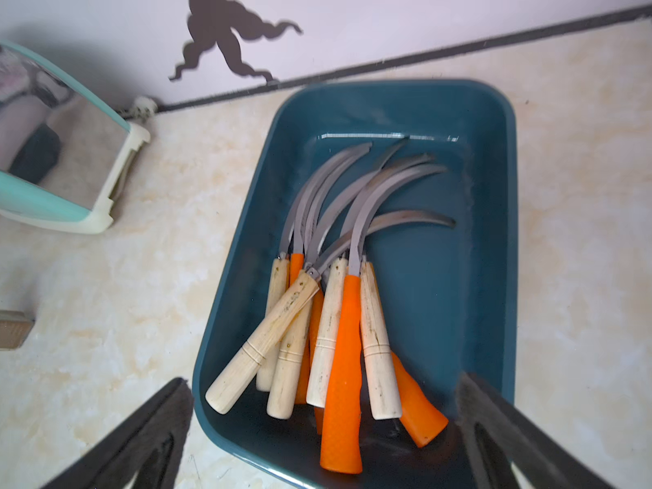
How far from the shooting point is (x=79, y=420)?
34.5 cm

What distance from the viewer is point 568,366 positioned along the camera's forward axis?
242 mm

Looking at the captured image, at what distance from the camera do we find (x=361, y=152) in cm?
35.5

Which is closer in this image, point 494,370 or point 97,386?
point 494,370

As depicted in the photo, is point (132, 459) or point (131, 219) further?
point (131, 219)

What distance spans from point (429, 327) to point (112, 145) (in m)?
0.50

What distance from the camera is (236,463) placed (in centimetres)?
28.6

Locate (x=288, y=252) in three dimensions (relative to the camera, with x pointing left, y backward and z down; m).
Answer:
(0.046, -0.335, 0.008)

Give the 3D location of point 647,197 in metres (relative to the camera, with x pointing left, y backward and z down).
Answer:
(-0.313, -0.267, -0.042)

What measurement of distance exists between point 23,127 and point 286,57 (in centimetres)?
34.8

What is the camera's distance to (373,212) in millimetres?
309

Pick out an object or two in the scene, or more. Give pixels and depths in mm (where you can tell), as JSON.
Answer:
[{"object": "teal tray", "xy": [488, 212]}, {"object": "small sickles", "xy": [335, 305], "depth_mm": 270}]

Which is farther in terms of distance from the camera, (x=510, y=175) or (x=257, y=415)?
(x=257, y=415)

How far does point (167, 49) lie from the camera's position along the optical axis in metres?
0.42

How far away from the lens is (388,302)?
295 millimetres

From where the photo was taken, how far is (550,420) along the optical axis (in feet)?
0.77

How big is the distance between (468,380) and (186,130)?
20.87 inches

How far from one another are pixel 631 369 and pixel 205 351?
0.36m
